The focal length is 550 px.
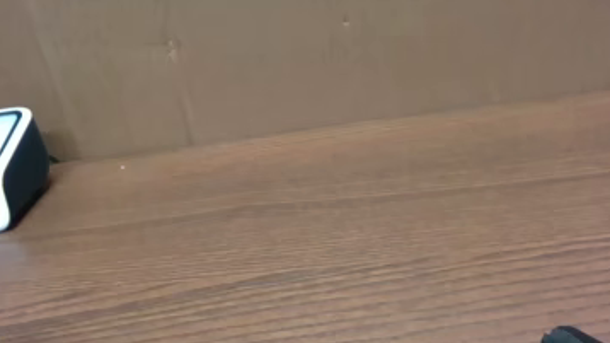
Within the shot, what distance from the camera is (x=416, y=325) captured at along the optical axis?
34.9 centimetres

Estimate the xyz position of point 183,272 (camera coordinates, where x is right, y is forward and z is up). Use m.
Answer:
(-0.097, 0.435, -0.079)

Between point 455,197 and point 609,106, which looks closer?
point 455,197

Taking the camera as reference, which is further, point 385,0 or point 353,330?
point 385,0

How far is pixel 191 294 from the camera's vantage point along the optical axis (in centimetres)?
40.7

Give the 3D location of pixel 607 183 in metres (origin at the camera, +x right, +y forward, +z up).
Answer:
(0.239, 0.450, -0.009)

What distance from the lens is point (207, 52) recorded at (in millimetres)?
602

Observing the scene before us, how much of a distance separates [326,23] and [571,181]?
28.3 centimetres

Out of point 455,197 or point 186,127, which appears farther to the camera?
point 186,127

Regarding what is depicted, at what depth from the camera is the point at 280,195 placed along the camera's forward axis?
514 millimetres

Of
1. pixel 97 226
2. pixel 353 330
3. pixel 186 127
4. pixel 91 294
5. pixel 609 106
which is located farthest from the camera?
pixel 186 127

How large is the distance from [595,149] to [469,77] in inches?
6.14

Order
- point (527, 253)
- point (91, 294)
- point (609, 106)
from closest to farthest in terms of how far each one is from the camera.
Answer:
point (527, 253), point (91, 294), point (609, 106)

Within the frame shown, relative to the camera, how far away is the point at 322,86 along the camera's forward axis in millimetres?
618

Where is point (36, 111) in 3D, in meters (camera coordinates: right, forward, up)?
(-0.323, 0.645, 0.072)

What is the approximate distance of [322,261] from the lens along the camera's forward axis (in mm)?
419

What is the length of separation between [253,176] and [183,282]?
0.163 m

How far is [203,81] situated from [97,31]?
0.419ft

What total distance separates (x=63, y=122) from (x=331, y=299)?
43.6 centimetres

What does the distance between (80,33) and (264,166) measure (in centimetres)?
25.6

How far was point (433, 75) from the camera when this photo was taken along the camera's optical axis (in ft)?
1.994

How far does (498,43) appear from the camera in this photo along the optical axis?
589mm

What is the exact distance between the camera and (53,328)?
1.304 feet
